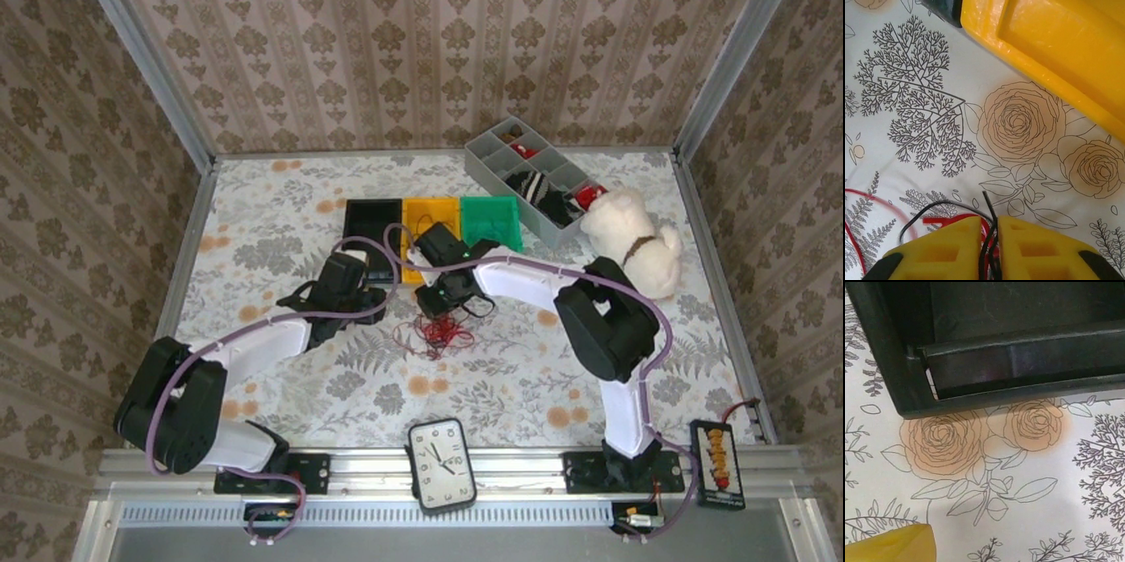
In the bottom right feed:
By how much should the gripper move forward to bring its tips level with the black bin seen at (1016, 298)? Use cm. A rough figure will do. That'd be 10 cm.
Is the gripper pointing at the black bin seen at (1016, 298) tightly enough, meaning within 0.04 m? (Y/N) N
